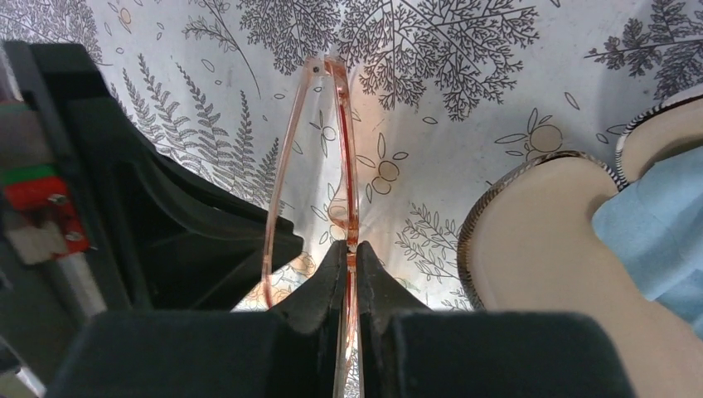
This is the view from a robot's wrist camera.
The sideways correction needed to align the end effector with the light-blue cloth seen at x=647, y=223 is 0.092 metres to the right.
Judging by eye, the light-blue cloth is 0.110 metres from the camera.
